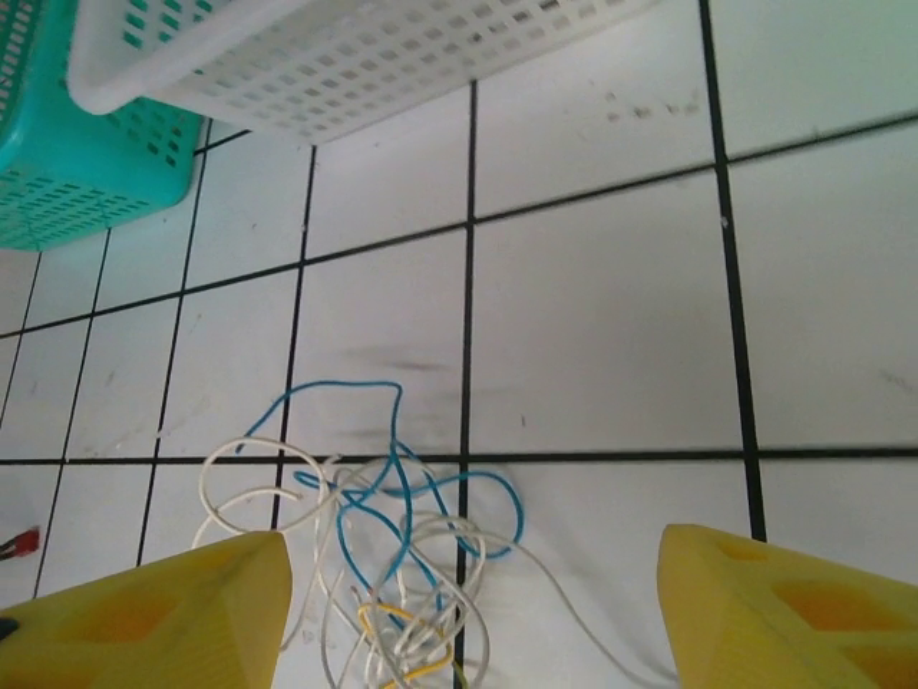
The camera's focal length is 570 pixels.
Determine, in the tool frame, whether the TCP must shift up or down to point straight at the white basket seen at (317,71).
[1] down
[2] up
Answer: 2
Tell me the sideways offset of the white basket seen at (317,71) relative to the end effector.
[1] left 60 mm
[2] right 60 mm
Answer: 1
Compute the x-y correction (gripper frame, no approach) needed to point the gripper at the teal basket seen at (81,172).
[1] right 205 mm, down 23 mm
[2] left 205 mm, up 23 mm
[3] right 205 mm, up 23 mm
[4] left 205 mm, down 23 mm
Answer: 2
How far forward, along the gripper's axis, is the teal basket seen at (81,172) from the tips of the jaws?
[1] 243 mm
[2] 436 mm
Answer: 1
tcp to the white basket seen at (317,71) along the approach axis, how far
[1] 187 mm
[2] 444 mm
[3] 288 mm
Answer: 1
